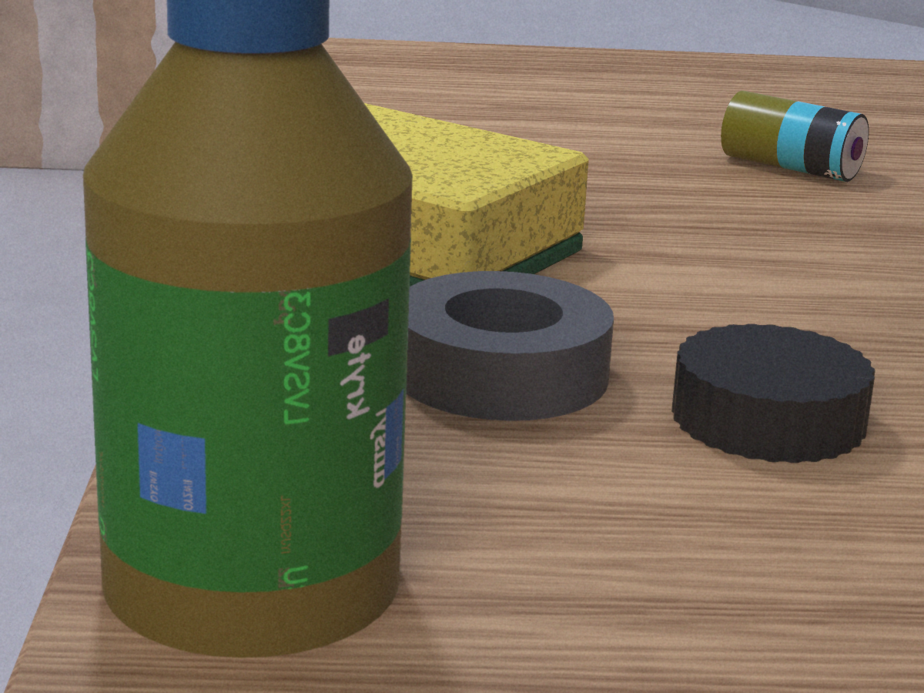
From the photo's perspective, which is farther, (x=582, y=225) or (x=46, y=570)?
(x=46, y=570)

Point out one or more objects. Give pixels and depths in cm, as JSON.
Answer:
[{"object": "battery", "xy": [795, 135], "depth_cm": 64.4}, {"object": "bottle", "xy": [248, 339], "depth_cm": 31.1}]

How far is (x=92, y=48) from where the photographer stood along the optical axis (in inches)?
108.16

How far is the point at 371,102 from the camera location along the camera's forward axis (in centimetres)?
72.6

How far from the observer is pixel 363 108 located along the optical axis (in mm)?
325

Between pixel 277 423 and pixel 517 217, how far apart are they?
0.217m

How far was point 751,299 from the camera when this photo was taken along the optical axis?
53.0 cm

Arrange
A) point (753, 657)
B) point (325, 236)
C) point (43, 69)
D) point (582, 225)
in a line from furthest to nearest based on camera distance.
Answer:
point (43, 69), point (582, 225), point (753, 657), point (325, 236)

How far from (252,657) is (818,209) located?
0.345 meters

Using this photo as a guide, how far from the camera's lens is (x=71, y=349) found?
7.067 ft

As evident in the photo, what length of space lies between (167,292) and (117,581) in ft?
0.227

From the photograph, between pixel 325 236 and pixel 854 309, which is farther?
pixel 854 309

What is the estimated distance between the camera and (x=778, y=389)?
42.7cm

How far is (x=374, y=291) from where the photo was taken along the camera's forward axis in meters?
0.321

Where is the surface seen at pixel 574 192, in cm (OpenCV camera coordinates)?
(3.6, -4.9, 54.9)

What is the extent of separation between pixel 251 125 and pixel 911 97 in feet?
1.738

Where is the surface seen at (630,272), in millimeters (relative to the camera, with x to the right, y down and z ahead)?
(54, -24, 548)

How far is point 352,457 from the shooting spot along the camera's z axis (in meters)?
0.330
